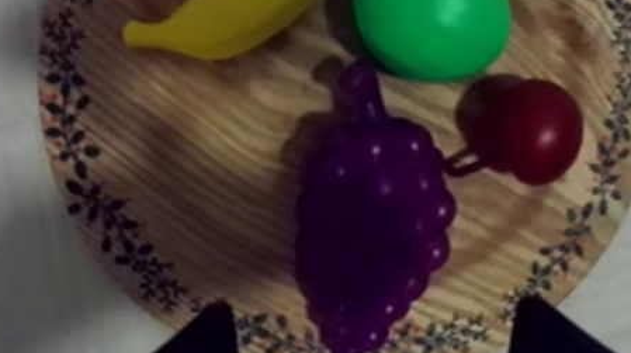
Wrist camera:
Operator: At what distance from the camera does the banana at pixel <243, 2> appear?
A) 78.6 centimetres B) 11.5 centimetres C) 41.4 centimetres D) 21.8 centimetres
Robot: D) 21.8 centimetres
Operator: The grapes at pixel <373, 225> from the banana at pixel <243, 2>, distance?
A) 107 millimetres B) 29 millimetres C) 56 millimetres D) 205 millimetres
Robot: A) 107 millimetres
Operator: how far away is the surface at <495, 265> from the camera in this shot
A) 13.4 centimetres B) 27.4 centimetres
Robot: B) 27.4 centimetres
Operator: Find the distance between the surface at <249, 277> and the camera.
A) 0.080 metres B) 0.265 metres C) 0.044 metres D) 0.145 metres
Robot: B) 0.265 metres
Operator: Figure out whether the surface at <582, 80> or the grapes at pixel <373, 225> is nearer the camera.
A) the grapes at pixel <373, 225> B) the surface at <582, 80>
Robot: A) the grapes at pixel <373, 225>
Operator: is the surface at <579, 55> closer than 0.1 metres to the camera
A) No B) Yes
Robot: A) No
